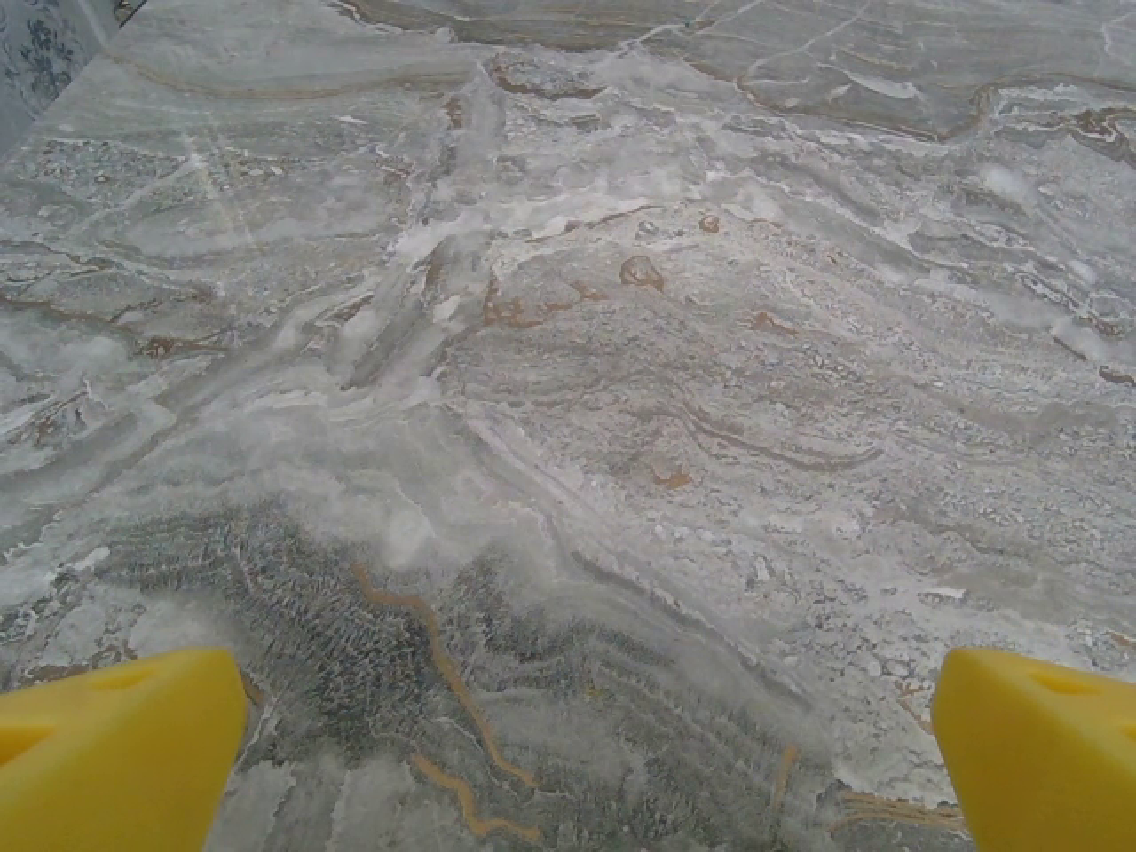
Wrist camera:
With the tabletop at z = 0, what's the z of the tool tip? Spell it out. Fifty-four millimetres.
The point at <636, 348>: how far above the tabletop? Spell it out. Zero millimetres.
